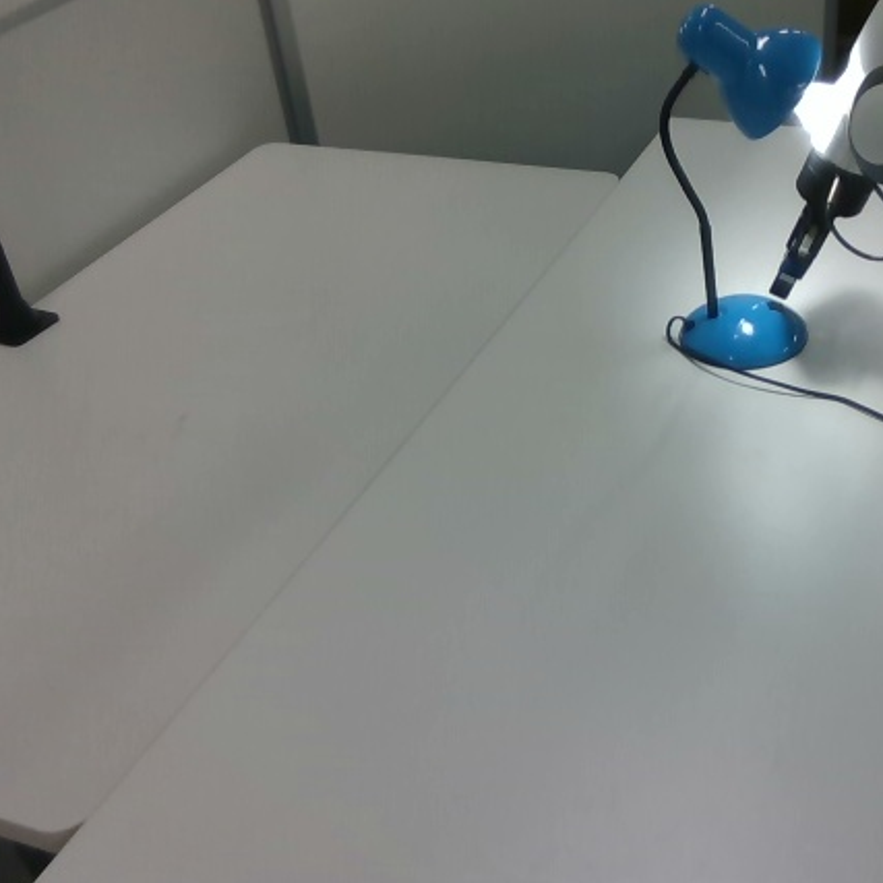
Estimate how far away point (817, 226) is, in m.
1.279
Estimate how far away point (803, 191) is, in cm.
127.0
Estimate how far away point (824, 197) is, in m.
1.257
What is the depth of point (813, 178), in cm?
125.5
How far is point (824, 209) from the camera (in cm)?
126.4
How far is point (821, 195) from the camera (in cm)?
125.6
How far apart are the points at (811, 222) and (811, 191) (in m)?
0.033
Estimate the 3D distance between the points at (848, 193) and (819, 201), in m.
0.030
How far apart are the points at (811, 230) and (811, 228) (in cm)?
0.2
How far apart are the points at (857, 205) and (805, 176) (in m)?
0.059
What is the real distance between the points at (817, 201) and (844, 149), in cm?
6.5
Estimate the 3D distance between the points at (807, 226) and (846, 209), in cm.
4.2
